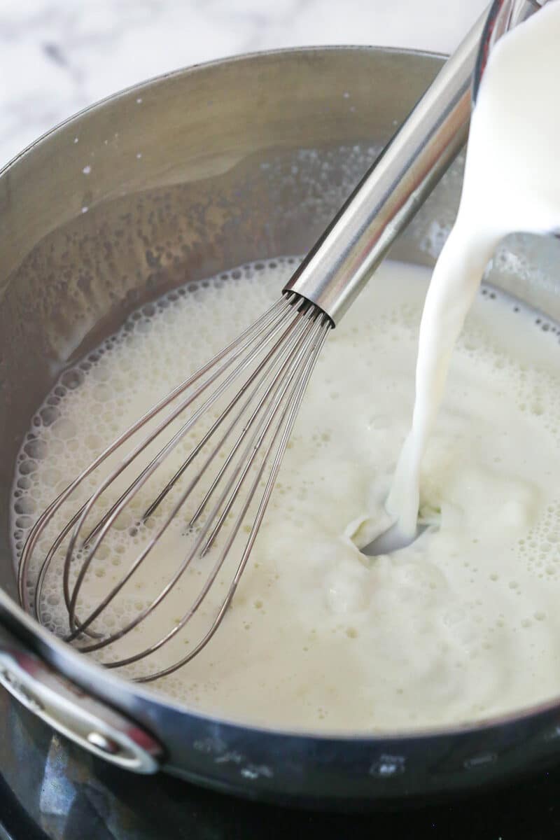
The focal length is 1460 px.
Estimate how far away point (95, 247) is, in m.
0.532
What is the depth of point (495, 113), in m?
0.426
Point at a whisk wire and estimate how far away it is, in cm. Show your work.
Pixel: (248, 453)
Opposite edges: (70, 638), (318, 309)
Span in pixels = sqrt((318 - 70)^2 + (638 - 309)^2) = 412 px
Physical span ≈ 13.0 cm
Depth = focal length * physical span / span in pixels = 1460 * 13.0 / 412 = 46.1 cm
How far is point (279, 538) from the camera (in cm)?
47.4
